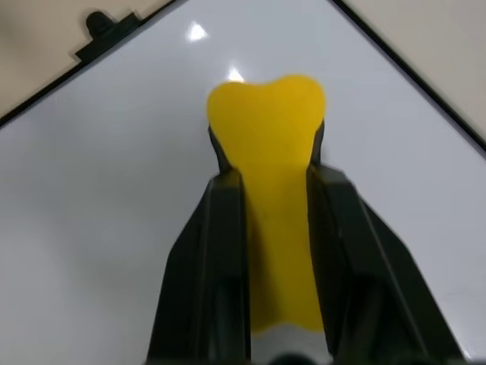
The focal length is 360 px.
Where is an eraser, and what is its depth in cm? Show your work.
Position in the image: (267, 132)
Opposite edges: (266, 83), (269, 328)
Span in the image = sqrt((269 - 266)^2 + (328 - 83)^2) = 245 px
Physical span: about 6.8 cm
Depth = focal length * physical span / span in the image = 360 * 6.8 / 245 = 10.0 cm
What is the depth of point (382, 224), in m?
0.073
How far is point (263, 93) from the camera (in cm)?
10.9
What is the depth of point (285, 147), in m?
0.100
